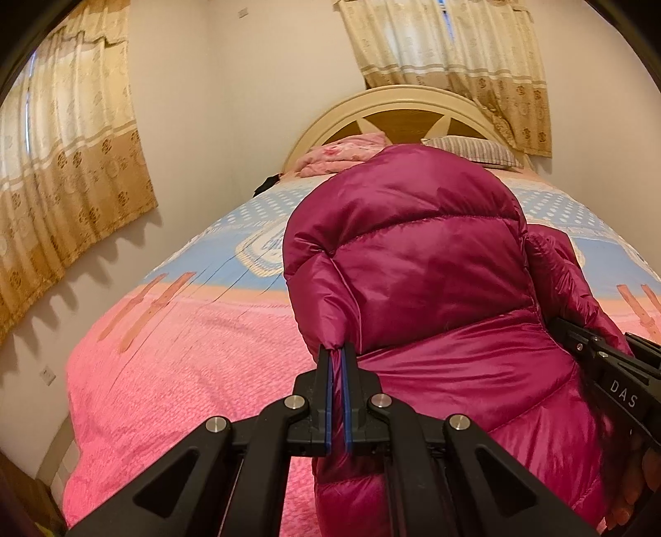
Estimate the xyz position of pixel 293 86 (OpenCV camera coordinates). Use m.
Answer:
(-0.307, -1.531, 1.506)

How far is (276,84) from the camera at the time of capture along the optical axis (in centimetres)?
151.5

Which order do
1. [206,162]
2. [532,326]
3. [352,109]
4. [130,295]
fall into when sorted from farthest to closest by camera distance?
[206,162] → [352,109] → [130,295] → [532,326]

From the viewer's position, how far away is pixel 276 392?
27.0 cm

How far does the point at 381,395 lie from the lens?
0.254 feet

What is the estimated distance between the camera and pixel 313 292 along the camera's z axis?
0.132 meters

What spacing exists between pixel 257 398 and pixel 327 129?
1860mm

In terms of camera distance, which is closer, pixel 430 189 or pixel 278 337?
pixel 430 189

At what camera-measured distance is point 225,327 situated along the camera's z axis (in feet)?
1.244

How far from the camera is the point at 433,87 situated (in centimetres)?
123.5

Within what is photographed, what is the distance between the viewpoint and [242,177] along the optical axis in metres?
2.055

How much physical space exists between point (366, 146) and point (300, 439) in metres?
1.566

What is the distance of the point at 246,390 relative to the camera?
27.6 cm

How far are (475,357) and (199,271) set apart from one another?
0.612 meters

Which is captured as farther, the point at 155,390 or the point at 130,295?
the point at 130,295

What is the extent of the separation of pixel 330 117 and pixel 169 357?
1826 millimetres

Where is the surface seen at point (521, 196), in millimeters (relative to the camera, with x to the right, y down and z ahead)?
(723, -340, 733)

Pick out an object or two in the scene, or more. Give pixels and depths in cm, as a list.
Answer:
- magenta puffer jacket (434,289): 12.4 cm
